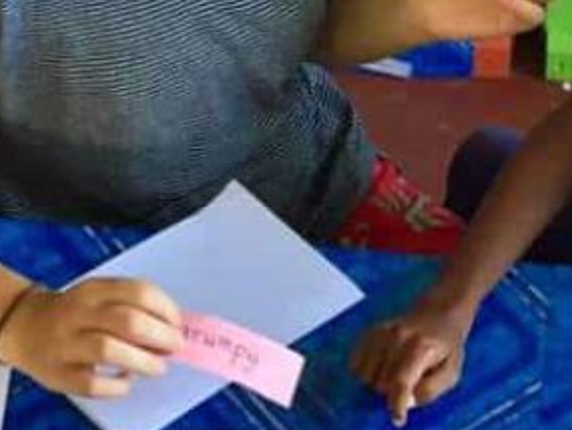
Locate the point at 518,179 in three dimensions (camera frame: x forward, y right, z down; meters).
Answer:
(1.23, 0.18, -0.03)

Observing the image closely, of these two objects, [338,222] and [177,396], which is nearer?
[177,396]

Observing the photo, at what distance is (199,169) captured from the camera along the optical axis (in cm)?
135

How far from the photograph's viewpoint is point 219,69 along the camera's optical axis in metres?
1.29

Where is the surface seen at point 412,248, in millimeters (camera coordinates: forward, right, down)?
(1448, 116, 30)

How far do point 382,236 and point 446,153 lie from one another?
2.90 ft

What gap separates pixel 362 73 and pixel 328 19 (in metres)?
1.10

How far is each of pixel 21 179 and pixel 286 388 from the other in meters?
0.42

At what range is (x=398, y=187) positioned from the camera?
59.7 inches

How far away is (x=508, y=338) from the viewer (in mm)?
1141

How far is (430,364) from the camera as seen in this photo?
3.61ft

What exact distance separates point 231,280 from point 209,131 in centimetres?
20

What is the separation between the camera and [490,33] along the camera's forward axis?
123 centimetres

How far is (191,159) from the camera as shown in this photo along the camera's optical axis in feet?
4.39

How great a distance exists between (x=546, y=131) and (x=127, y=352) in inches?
16.8

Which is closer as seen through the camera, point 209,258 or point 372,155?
point 209,258

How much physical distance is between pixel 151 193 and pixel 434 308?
0.32 meters

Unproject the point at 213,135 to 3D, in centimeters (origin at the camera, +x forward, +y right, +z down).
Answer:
(134, -6, -7)

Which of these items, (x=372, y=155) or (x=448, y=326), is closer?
(x=448, y=326)

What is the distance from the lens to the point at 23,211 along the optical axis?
1374 millimetres

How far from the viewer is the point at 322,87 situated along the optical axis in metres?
1.44
